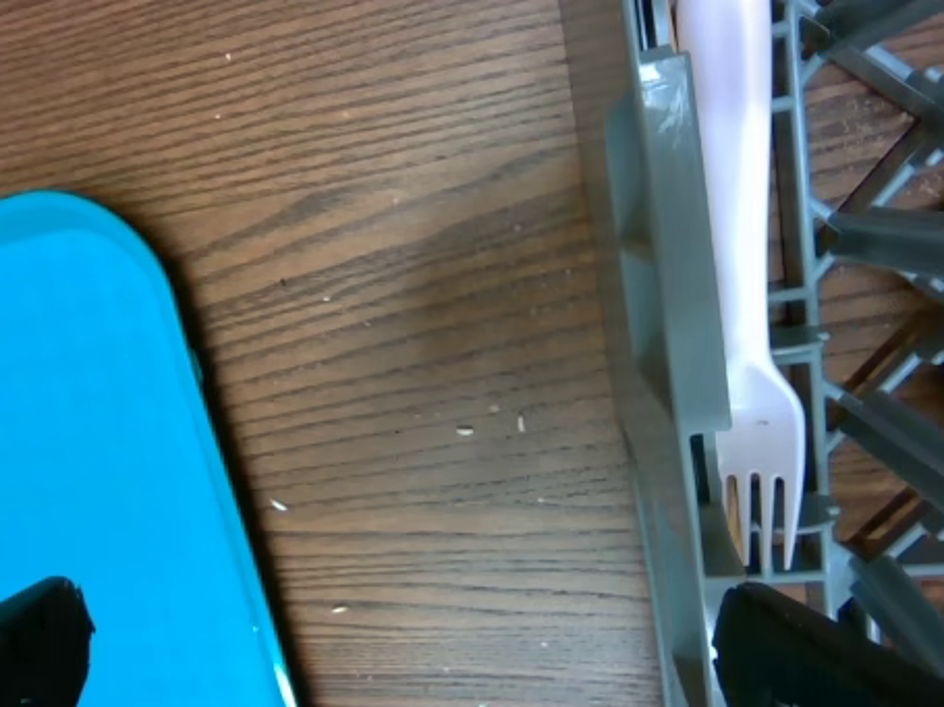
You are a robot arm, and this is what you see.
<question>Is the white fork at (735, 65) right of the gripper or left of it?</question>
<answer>right</answer>
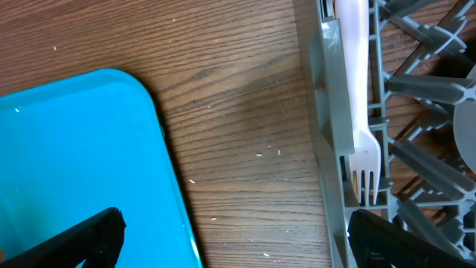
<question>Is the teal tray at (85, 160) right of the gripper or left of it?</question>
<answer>left</answer>
